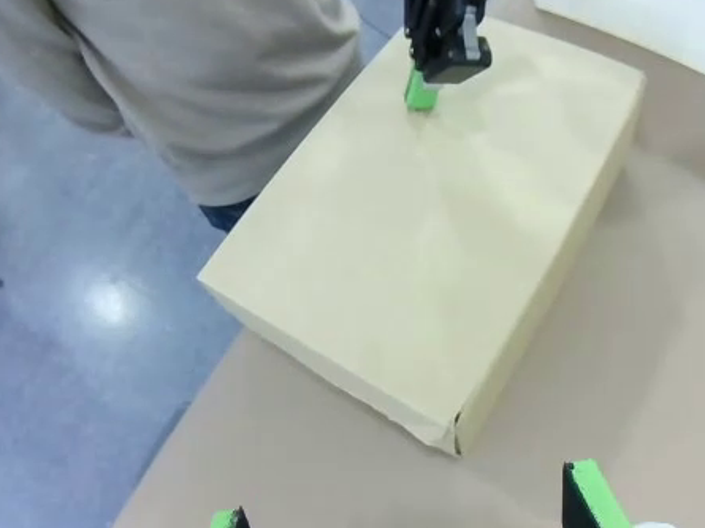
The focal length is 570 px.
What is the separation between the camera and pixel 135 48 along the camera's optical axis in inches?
19.52

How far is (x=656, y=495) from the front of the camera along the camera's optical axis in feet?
1.234

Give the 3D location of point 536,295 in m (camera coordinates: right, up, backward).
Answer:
(0.121, -0.019, -0.363)

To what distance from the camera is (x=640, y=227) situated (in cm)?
49.1

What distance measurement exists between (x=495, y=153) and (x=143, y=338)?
1.390 meters

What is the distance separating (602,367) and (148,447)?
50.88 inches

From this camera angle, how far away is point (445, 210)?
0.403m

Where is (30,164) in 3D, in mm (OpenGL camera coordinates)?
(-1322, 446, -2100)

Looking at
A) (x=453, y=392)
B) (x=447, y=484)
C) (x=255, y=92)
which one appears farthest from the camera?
(x=255, y=92)

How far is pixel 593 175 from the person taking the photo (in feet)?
1.280

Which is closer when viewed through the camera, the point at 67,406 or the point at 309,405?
the point at 309,405

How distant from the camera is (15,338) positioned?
5.537 ft

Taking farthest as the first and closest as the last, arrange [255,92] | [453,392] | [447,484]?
[255,92] > [447,484] > [453,392]

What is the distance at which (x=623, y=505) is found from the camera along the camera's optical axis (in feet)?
1.248

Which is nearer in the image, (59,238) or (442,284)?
(442,284)

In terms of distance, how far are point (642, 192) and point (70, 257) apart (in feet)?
5.847

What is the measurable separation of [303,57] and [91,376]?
130.3cm

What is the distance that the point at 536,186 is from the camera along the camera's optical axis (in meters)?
0.396

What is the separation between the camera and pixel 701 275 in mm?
457

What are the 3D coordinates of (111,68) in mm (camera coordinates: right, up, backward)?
(-238, 199, -518)

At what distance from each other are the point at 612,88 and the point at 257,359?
38.7 cm

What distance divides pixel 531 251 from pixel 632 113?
164mm
